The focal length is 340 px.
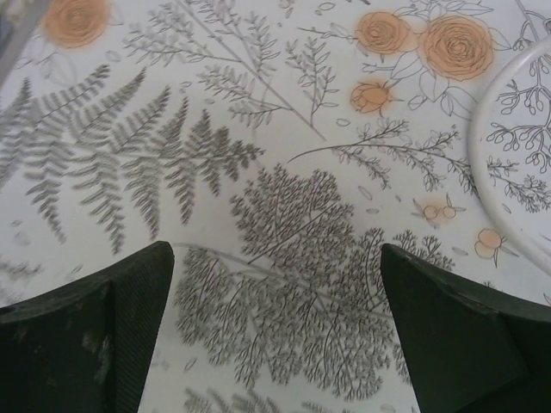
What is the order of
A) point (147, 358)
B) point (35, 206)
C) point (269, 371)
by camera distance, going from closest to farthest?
point (147, 358) → point (269, 371) → point (35, 206)

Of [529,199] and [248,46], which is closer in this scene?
[529,199]

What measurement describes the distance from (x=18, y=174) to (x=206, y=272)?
0.117 metres

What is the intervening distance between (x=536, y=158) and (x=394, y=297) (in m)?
0.113

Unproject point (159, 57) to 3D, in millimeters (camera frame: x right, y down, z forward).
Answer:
(-64, -85, 190)

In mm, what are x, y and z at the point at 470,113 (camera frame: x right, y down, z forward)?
(104, -49, 175)

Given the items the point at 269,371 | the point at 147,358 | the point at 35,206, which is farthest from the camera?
the point at 35,206

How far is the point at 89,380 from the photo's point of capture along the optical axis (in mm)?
84

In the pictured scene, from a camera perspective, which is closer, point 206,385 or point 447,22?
point 206,385

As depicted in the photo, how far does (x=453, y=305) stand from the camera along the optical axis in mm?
86

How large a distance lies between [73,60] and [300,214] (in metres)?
0.157

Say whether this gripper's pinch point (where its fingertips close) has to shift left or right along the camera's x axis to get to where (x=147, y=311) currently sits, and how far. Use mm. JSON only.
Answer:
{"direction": "left", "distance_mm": 46}

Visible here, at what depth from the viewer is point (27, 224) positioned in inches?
6.90

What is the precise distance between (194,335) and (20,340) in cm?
10.7

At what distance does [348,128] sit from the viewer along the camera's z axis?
6.96 inches

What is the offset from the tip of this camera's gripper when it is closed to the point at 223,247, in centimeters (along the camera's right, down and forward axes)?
(-2.6, 0.1, 1.9)

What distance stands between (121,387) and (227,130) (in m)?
0.126

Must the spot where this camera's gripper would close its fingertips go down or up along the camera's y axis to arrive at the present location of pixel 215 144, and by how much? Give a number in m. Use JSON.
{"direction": "up", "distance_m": 0.052}

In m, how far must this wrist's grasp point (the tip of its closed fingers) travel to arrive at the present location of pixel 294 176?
0.043

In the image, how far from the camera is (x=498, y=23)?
18.4cm

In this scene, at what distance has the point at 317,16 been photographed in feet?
0.622

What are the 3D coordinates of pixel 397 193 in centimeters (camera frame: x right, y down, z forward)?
(6.3, -0.7, 17.0)

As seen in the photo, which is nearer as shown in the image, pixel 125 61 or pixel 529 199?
pixel 529 199

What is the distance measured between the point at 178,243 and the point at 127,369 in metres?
0.073

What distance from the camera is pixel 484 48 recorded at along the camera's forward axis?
18.1cm

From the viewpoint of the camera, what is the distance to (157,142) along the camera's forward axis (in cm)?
18.0

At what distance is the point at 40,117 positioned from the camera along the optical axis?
0.612ft
